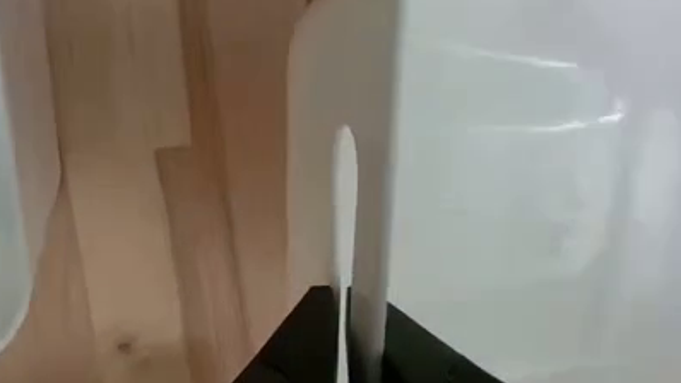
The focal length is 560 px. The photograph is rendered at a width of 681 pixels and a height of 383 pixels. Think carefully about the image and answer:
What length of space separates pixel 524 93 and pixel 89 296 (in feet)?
0.550

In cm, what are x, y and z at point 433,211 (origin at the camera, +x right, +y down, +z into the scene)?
(3.2, 0.7, 19.5)

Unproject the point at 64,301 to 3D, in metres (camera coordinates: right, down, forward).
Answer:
(-0.097, 0.039, 0.187)

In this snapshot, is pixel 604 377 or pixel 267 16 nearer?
pixel 267 16

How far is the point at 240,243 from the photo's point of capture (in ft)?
0.665

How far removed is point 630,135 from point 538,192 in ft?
0.135

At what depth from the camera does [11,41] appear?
0.554 feet

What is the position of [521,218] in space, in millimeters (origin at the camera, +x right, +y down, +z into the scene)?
(65, 10, 206)

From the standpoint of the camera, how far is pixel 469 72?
191mm

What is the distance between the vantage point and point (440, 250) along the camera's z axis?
0.198 meters

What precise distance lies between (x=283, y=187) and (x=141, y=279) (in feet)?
0.201

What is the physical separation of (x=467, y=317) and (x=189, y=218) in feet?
0.353

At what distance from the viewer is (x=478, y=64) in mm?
192

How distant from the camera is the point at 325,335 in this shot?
0.080 m

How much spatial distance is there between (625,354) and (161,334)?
0.184 metres

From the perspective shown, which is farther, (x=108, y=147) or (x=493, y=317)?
(x=493, y=317)

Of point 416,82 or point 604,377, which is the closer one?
point 416,82

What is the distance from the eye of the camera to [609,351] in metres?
0.227

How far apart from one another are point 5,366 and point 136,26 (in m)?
0.127

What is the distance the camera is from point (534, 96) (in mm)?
199

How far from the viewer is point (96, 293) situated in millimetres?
190
